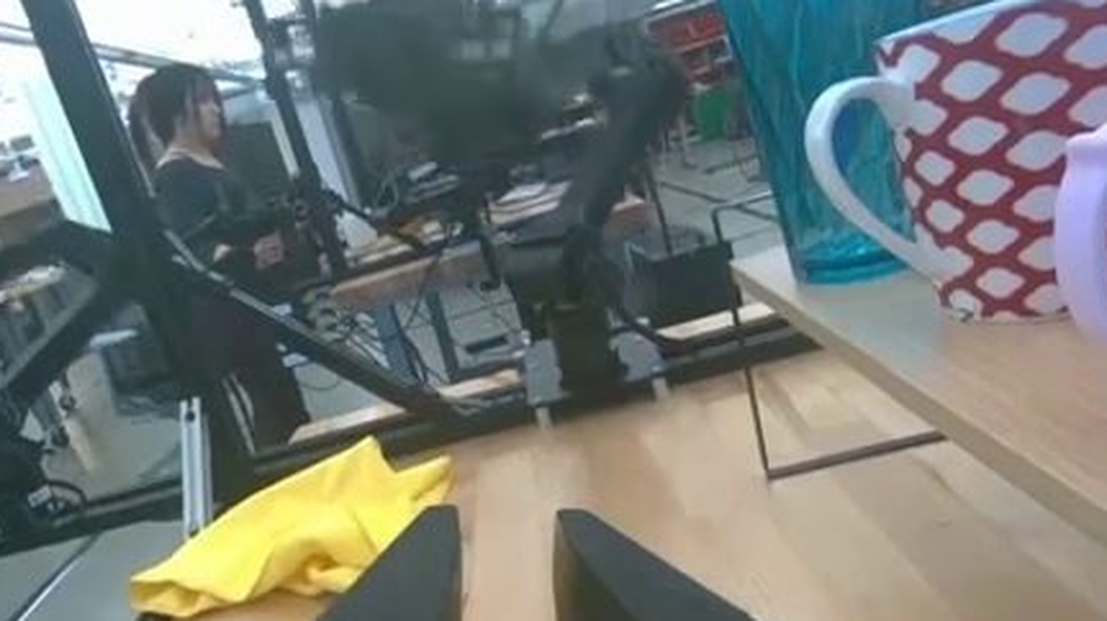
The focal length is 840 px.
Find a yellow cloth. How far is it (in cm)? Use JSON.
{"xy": [299, 542], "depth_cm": 59.0}
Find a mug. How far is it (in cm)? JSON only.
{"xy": [1008, 75], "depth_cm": 26.6}
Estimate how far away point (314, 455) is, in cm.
86.0
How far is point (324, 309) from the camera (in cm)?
241.8
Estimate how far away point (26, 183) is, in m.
5.043
